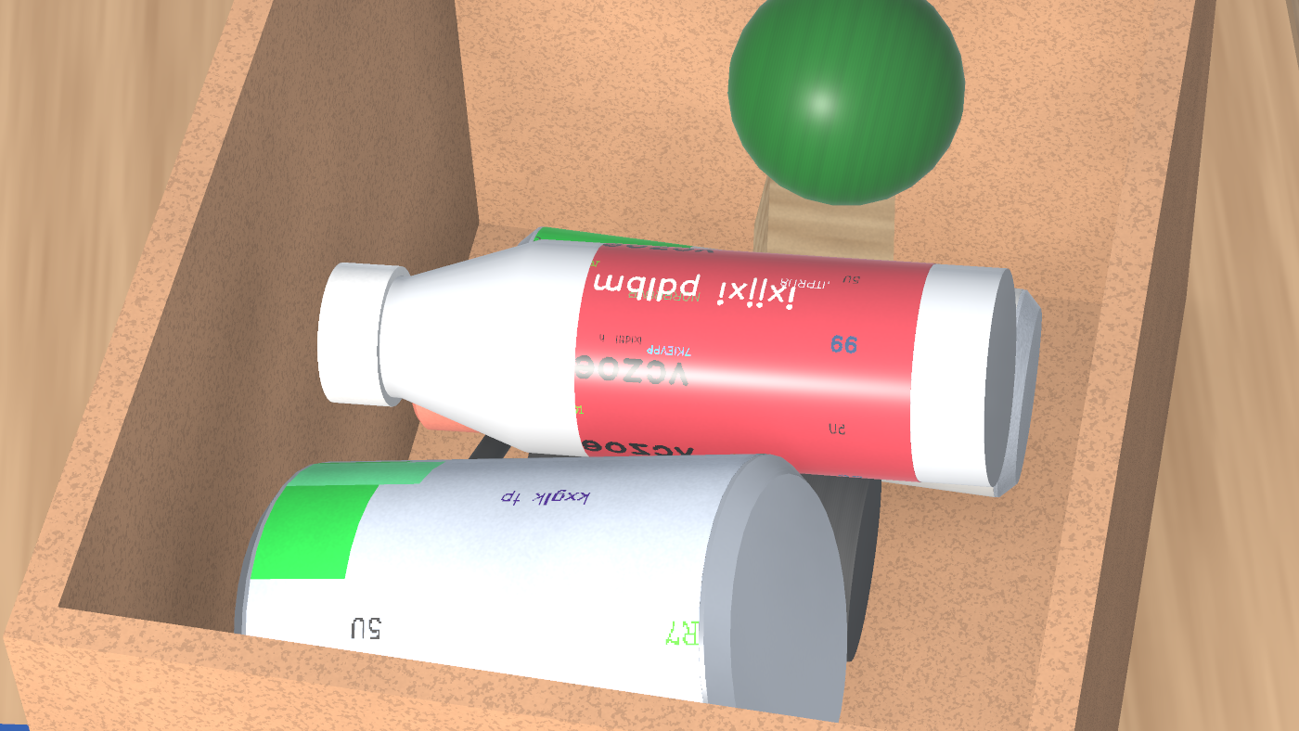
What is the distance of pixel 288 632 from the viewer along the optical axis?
2.714 ft

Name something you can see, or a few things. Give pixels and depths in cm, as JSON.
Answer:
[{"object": "ball", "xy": [846, 96], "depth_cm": 94.7}]

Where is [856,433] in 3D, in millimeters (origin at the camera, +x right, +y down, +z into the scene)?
(42, 14, 826)

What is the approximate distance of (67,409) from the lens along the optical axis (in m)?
1.08

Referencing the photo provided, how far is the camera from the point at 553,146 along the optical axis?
1.08 metres

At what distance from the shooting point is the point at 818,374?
823mm

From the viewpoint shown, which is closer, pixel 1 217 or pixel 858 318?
pixel 858 318

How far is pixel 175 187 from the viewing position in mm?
831

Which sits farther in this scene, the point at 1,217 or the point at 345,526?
the point at 1,217

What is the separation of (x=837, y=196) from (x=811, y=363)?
0.15 meters

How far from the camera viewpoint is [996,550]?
103.2 cm

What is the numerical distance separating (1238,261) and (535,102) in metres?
0.19

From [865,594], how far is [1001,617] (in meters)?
0.04

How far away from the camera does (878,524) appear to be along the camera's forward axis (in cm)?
101.0

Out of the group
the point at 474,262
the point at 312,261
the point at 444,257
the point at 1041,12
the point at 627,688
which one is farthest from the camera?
the point at 444,257

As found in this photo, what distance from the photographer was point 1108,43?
1.00 m

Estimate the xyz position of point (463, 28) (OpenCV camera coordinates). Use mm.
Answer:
(-48, -87, 1046)

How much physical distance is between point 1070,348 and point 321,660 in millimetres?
364
